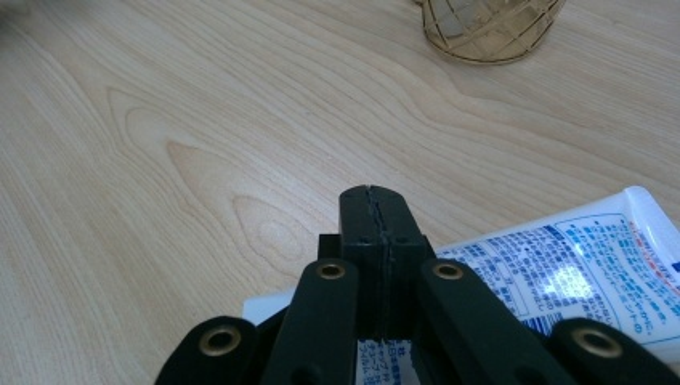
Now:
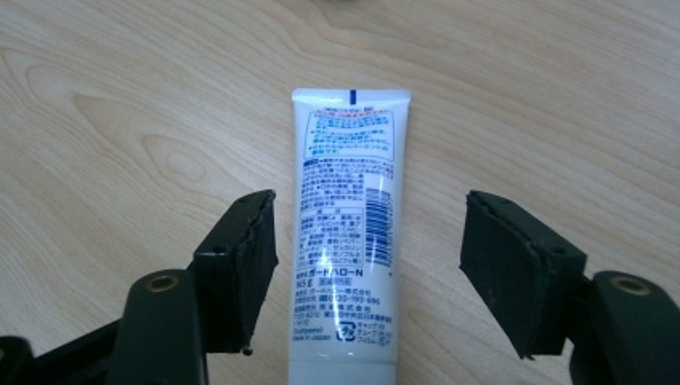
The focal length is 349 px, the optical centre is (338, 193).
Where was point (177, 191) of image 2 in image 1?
[266, 270]
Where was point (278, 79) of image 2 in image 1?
[397, 147]
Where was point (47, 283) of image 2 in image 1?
[95, 366]
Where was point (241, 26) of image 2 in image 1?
[355, 85]
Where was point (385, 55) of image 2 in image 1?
[530, 132]
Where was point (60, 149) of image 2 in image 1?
[142, 200]
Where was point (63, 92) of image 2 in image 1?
[158, 137]
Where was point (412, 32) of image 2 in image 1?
[564, 109]
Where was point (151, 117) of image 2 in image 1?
[246, 175]
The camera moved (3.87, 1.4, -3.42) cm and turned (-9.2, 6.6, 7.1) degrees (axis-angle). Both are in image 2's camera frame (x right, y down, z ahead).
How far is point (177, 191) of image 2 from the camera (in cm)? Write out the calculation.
Same point in image 1: (266, 270)
Lens distortion: small
Without the rotation = (266, 270) rotated by (9.2, -6.6, -7.1) degrees = (232, 225)
Shift in x = 232 - 177 = 55 px
Pixels from centre = 232 - 338 = -106 px
Depth = (focal length · move right - pixels from centre · move ahead) / shift = (349 · 3.87 - (-106) · (-3.42)) / 55 = (1350.63 - 362.52) / 55 = 988.11 / 55 = 18.0 cm
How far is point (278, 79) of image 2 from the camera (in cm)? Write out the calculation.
Same point in image 1: (397, 147)
Lens distortion: small
Without the rotation = (397, 147) rotated by (9.2, -6.6, -7.1) degrees = (348, 85)
Shift in x = 348 - 278 = 70 px
Pixels from centre = 348 - 338 = 10 px
Depth = (focal length · move right - pixels from centre · move ahead) / shift = (349 · 3.87 - 10 · (-3.42)) / 70 = (1350.63 - (-34.2)) / 70 = 1384.83 / 70 = 19.8 cm
